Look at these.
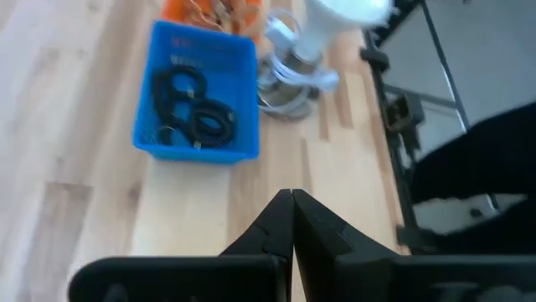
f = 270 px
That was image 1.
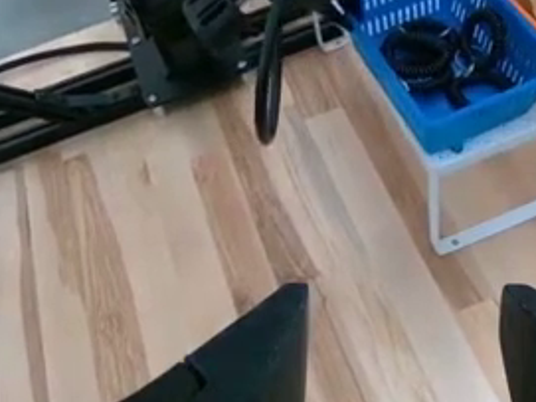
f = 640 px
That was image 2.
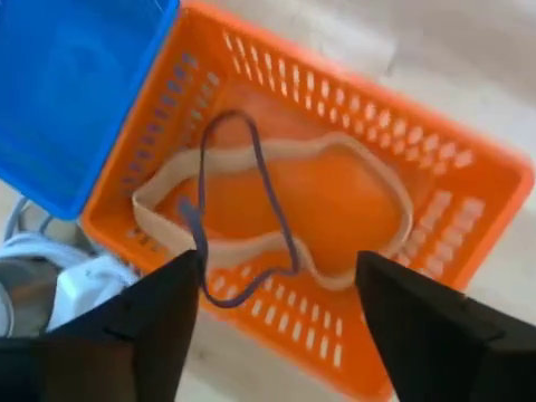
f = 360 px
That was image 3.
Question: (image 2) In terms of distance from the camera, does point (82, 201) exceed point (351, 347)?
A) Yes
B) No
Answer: A) Yes

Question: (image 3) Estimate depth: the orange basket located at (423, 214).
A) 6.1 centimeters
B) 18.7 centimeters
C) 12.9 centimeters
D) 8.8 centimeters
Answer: B) 18.7 centimeters

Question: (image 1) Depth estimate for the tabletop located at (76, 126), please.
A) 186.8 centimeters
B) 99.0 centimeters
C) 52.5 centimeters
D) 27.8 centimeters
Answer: D) 27.8 centimeters

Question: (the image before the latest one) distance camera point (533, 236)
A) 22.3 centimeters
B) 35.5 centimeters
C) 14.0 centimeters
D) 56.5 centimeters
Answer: D) 56.5 centimeters

